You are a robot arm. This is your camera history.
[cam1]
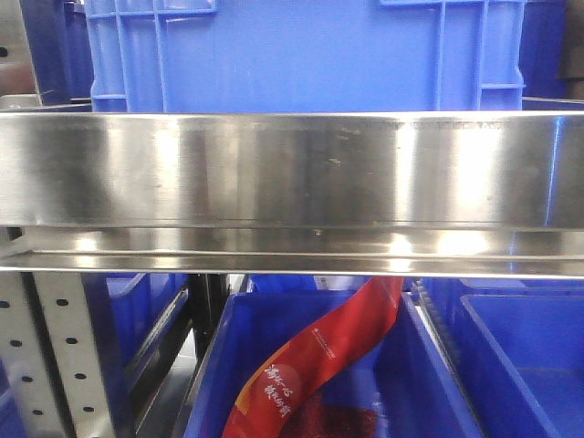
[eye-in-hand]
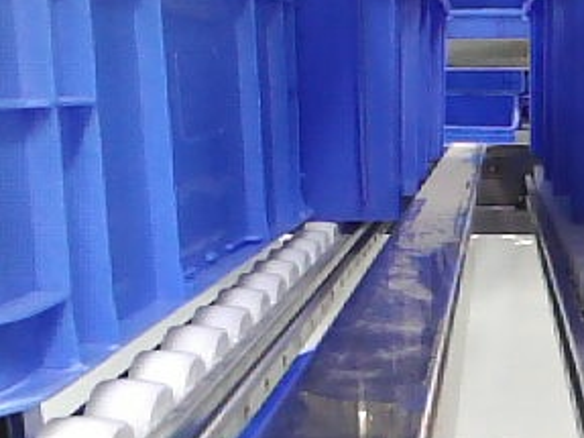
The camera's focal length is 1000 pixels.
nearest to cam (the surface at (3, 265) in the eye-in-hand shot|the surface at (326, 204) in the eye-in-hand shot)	The surface at (3, 265) in the eye-in-hand shot
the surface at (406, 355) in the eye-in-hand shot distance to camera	31.3 cm
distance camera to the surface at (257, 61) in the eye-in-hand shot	51.4 cm
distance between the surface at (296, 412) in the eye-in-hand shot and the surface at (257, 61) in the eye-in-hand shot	25.9 cm
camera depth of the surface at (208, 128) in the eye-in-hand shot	45.1 cm
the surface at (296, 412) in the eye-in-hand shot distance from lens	29.4 cm
